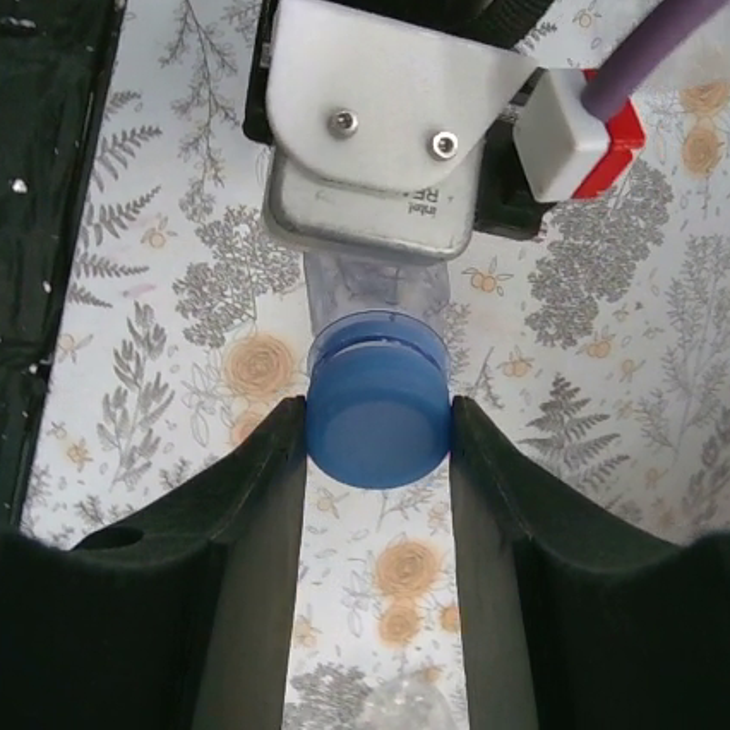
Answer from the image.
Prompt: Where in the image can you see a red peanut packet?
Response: No red peanut packet in this image

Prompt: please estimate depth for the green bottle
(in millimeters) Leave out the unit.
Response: Not visible

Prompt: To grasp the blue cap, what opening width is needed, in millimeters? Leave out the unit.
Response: 30

